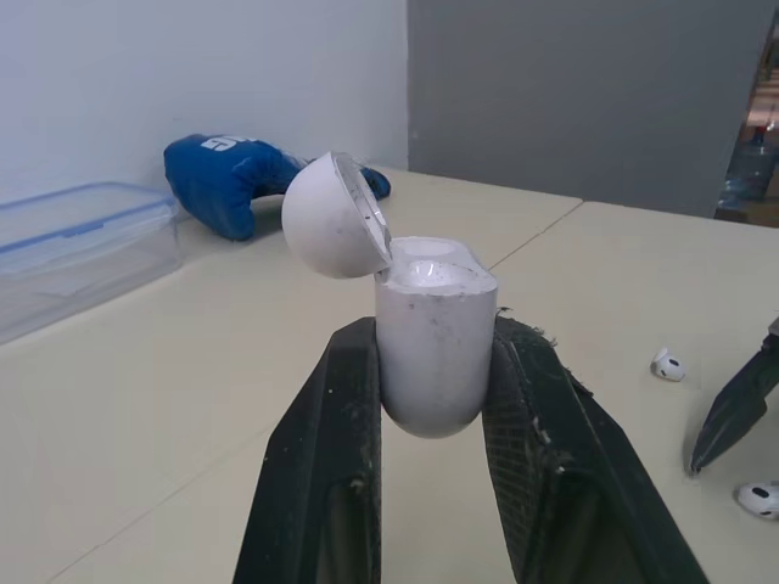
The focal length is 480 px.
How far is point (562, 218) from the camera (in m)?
0.578
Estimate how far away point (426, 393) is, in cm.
7.6
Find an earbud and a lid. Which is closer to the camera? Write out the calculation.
Earbud: at (666, 365), depth ~ 29.5 cm
Lid: at (336, 231), depth ~ 7.1 cm
Depths: 7.1 < 29.5
Closer to the camera: lid
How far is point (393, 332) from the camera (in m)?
0.076
